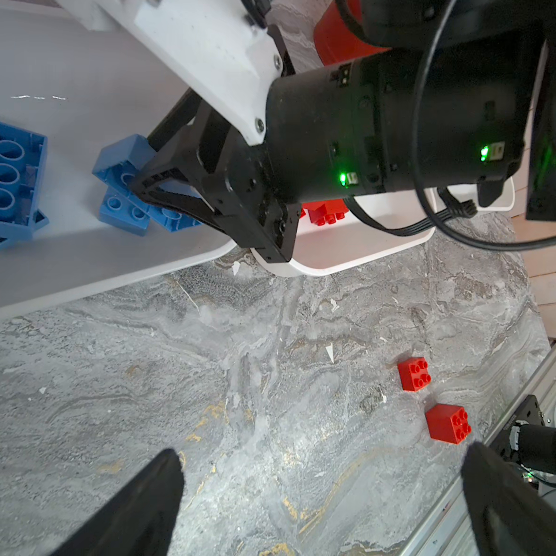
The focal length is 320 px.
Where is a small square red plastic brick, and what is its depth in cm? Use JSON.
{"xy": [446, 419], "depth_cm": 38.3}
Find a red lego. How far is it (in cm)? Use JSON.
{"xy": [329, 210], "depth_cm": 33.3}
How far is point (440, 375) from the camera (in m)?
0.435
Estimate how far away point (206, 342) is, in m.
0.271
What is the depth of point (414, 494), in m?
0.371
